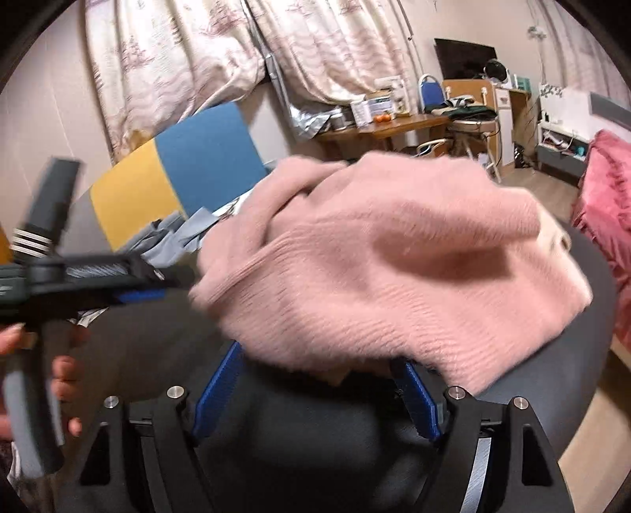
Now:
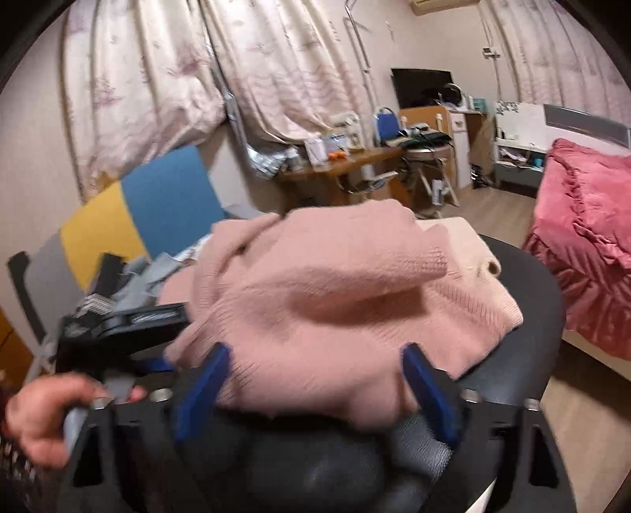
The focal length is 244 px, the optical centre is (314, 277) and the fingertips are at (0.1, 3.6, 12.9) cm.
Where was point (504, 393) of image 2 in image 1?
[569, 377]
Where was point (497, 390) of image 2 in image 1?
[564, 372]
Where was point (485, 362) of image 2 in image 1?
[558, 339]
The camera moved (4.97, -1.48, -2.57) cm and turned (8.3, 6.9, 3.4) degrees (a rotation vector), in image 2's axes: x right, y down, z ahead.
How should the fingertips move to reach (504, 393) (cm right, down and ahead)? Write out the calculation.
In image 1: (569, 377)
Lens distortion: too large to triangulate
Estimated depth ≈ 14.0 cm
Right of the camera ≈ 16.0 cm
Down from the camera ≈ 9.7 cm
From the fingertips = (right, down, depth) - fingertips = (16.0, 9.7, 14.0) - (0.1, 3.6, 12.9) = (15.9, 6.1, 1.1) cm
Would closing now pinch that exact spot? no
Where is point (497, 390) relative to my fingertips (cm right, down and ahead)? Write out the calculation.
In image 1: (564, 372)
Lens distortion: too large to triangulate
Estimated depth ≈ 14.5 cm
Right of the camera ≈ 15.5 cm
Down from the camera ≈ 9.5 cm
From the fingertips = (right, down, depth) - fingertips = (15.5, 9.5, 14.5) - (0.1, 3.6, 12.9) = (15.4, 5.9, 1.6) cm
Would closing now pinch that exact spot? no
